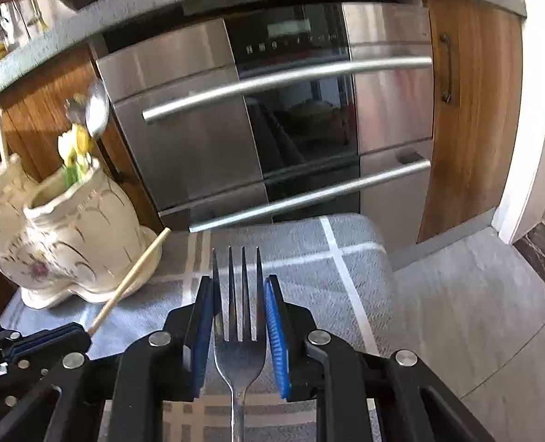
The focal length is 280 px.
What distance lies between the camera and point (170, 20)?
1.273 feet

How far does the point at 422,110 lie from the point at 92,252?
598 millimetres

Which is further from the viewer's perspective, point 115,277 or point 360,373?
point 115,277

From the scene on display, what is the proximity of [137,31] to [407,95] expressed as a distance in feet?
1.66

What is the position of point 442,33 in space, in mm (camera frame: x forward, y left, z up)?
(398, -358, 367)

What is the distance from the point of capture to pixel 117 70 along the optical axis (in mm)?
328

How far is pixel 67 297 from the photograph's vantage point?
0.24m

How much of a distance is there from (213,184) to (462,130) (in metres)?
0.59

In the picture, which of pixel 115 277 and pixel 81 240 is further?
pixel 115 277

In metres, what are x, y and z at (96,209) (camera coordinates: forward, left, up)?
(0.182, 0.130, 0.009)

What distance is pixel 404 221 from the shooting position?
656 mm

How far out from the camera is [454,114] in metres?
0.52

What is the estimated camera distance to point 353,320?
18.7 cm

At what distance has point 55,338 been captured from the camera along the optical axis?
12.2 cm

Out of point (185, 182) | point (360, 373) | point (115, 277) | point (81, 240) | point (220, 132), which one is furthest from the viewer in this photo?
point (185, 182)

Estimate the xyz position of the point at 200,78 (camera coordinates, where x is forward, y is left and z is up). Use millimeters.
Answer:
(374, 103, 212)

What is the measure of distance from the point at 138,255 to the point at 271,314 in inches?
6.80

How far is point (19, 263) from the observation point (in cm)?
17.3

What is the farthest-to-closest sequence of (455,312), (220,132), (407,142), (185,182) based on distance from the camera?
(455,312) → (407,142) → (185,182) → (220,132)

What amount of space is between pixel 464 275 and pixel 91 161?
956 mm

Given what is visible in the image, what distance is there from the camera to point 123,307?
22.5 cm

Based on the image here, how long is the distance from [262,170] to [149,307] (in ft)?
1.08

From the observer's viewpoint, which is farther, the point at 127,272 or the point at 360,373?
the point at 127,272
